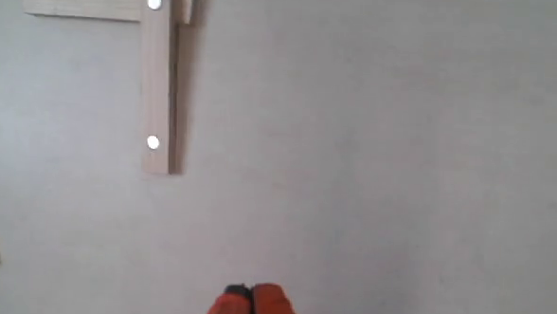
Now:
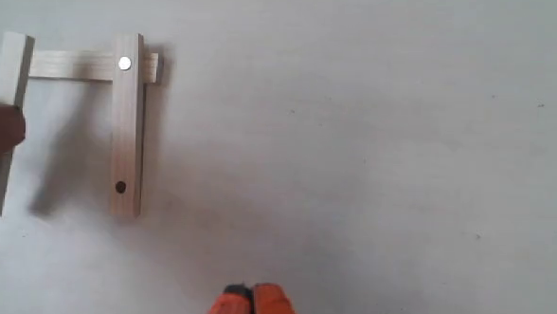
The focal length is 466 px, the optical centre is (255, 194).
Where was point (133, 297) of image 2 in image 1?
[170, 255]
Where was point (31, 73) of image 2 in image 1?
[47, 11]
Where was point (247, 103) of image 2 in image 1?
[293, 49]
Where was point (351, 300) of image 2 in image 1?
[403, 266]
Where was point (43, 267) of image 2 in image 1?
[74, 222]
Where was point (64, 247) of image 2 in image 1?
[96, 202]
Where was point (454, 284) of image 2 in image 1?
[517, 252]
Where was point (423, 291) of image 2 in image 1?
[483, 259]
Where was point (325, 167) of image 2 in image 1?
[380, 124]
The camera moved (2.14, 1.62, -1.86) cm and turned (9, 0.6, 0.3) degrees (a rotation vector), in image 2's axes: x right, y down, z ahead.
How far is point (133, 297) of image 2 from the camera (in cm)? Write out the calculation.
Same point in image 1: (170, 255)
Lens distortion: small
With the camera's turn undone = (170, 255) rotated by (-9, -0.6, -0.3) degrees = (162, 332)
Disparity in y = 332 - 297 = 35 px
Pixels from centre = 332 - 194 = 138 px
Depth = (focal length * move down - pixels from centre * move ahead) / disparity = (466 * 1.62 - 138 * (-1.86)) / 35 = (754.92 - (-256.68)) / 35 = 1011.6 / 35 = 28.9 cm
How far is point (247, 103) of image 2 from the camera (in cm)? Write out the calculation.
Same point in image 1: (293, 49)
Lens distortion: small
With the camera's turn undone = (293, 49) rotated by (-9, -0.6, -0.3) degrees = (286, 126)
Disparity in x = 286 - 247 = 39 px
Pixels from centre = 286 - 255 = 31 px
Depth = (focal length * move right - pixels from centre * move ahead) / disparity = (466 * 2.14 - 31 * (-1.86)) / 39 = (997.24 - (-57.66)) / 39 = 1054.9 / 39 = 27.0 cm
